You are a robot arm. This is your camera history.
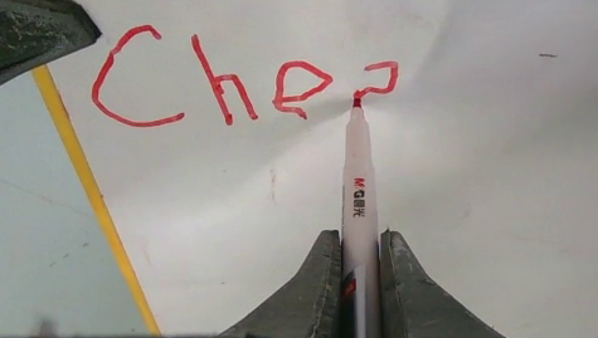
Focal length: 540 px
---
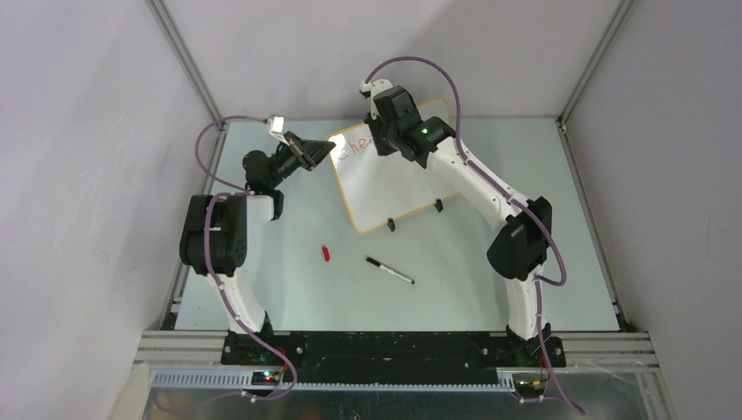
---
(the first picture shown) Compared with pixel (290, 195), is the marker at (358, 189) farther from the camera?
nope
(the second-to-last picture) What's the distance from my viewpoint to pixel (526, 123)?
0.191 meters
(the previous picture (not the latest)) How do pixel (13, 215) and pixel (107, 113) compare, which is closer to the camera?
pixel (107, 113)
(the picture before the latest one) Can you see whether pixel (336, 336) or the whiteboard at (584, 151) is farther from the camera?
the whiteboard at (584, 151)
